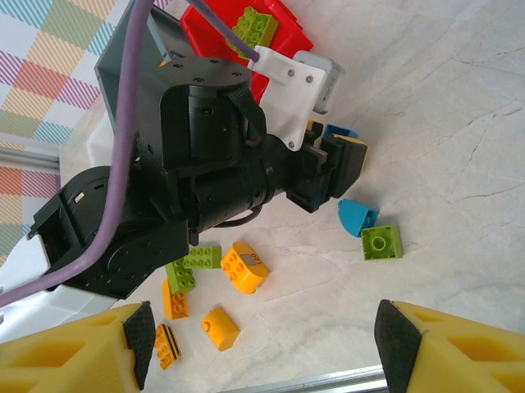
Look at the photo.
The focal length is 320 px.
Operator: Slicing the image top to bottom at a point between the orange lego @ [244, 269] and the green brick @ [381, 241], would the orange lego @ [244, 269] be in the right or left half?
a. left
b. right
Robot: a.
Operator: If a robot told to pick up whichever of the green brick @ [381, 241] or the orange lego @ [244, 269] is on the left grabbed the wrong one, which did it grab?
a. the orange lego
b. the green brick
Robot: b.
